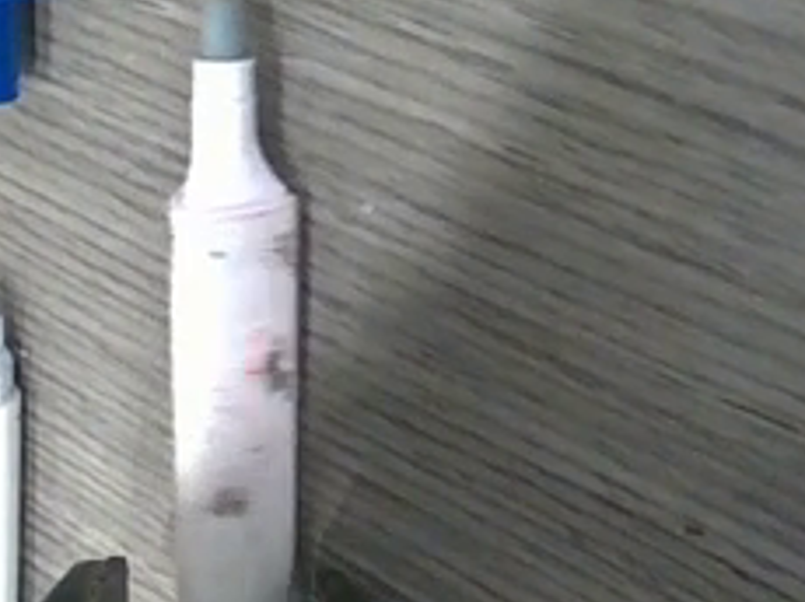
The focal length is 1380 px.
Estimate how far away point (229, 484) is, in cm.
14.2
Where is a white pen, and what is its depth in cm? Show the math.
Position in the image: (232, 313)
Edge pixels: (176, 470), (295, 470)
Size in pixels = 295 - 176 = 119 px
Actual size: about 1.2 cm
Distance from the camera = focal length * actual size / size in pixels = 1380 * 1.2 / 119 = 13.9 cm
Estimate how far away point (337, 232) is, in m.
0.133
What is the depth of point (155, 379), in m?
0.154
